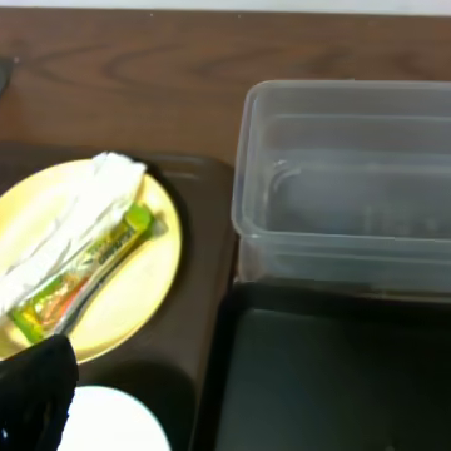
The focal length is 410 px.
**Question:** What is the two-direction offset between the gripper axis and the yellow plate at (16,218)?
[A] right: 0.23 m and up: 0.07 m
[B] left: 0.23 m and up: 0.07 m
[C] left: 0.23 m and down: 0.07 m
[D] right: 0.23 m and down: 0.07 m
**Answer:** [C] left: 0.23 m and down: 0.07 m

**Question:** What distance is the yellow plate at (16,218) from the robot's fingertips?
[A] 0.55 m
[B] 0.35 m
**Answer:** [B] 0.35 m

